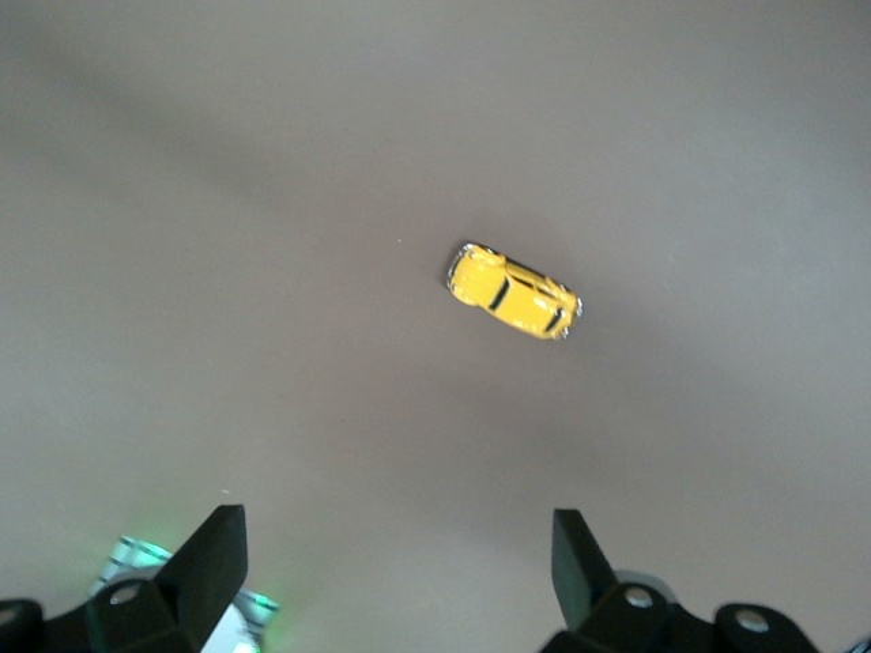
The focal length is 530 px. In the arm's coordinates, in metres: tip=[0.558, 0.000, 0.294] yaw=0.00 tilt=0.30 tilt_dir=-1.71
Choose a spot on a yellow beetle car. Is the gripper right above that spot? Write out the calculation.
Yellow beetle car: at (485, 279)
Where the gripper would land: (437, 254)
Offset right in the picture: about 0.038 m
Offset up in the picture: about -0.012 m
Picture right, in the arm's axes = (cos(yaw), sin(yaw)) = (cos(0.00), sin(0.00)) = (1.000, 0.000)
Picture up, in the arm's axes = (-sin(yaw), cos(yaw)) = (0.000, 1.000)
Move = offset right * picture right + offset up * picture up = 0.038 * (1.000, 0.000) + (-0.012) * (0.000, 1.000) = (0.038, -0.012) m
Goal = tip + move = (0.558, 0.000) + (0.038, -0.012) = (0.596, -0.012) m
Length of the move = sqrt(0.038^2 + (-0.012)^2) = 0.040 m
Lined up (within 0.02 m)? 0.040 >= 0.02, so no
